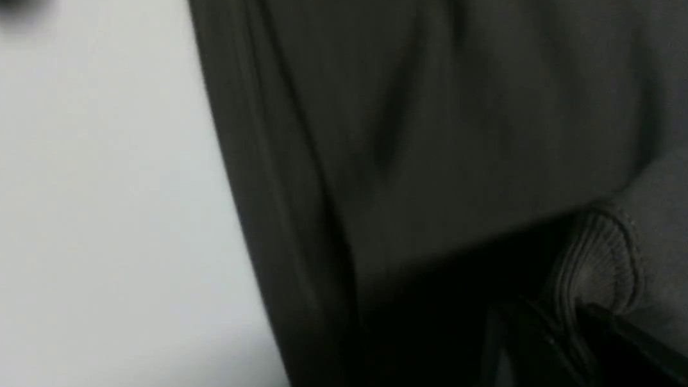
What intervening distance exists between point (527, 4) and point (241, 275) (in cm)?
17.4

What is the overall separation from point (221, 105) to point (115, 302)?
0.285ft

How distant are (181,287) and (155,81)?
8.2 cm

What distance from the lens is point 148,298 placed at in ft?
0.73

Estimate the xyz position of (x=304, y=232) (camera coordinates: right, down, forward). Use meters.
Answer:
(-0.016, 0.016, 0.232)

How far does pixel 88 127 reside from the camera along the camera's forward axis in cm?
21.9

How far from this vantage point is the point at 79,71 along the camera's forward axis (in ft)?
0.72

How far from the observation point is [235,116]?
23.3cm

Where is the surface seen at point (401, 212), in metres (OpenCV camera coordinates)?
(0.023, 0.008, 0.237)

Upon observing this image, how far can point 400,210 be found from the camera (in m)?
0.24

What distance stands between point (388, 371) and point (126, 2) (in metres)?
0.18

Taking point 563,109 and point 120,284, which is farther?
point 563,109

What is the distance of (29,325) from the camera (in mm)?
212

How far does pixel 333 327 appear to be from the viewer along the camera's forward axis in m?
0.23

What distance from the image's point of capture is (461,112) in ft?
0.82

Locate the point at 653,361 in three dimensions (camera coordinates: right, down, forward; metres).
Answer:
(0.049, 0.027, 0.093)

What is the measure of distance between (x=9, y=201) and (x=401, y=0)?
17.6cm

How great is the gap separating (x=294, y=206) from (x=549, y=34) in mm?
140

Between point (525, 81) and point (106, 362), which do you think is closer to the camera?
point (106, 362)

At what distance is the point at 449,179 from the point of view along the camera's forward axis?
0.802 feet
